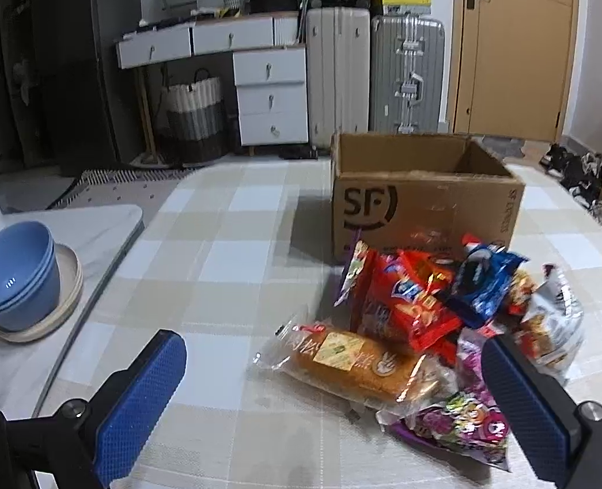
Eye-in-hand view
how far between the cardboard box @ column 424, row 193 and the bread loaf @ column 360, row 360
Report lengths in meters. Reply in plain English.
Measured in 3D, the distance from the cardboard box @ column 424, row 193 to the bread loaf @ column 360, row 360 is 0.195 m.
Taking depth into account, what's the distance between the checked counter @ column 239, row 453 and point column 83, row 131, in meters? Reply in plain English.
In the real scene, the checked counter @ column 239, row 453 and point column 83, row 131 are separated by 2.311 m, point to point.
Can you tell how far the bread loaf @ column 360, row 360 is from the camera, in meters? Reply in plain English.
Judging by eye, the bread loaf @ column 360, row 360 is 0.249 m from the camera.
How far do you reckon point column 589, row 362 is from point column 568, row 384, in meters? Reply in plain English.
Straight-line distance, point column 589, row 362 to point column 568, row 384: 0.044 m.
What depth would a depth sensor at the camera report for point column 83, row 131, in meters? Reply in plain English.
From the lens, point column 83, row 131 is about 1.879 m away.
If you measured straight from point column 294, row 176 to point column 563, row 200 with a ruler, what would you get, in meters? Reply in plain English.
Point column 563, row 200 lies at a distance from point column 294, row 176 of about 0.492 m.
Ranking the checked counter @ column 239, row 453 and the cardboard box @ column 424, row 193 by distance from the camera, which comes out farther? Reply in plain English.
In terms of distance to the camera, between the checked counter @ column 239, row 453 and the cardboard box @ column 424, row 193 the larger belongs to the cardboard box.
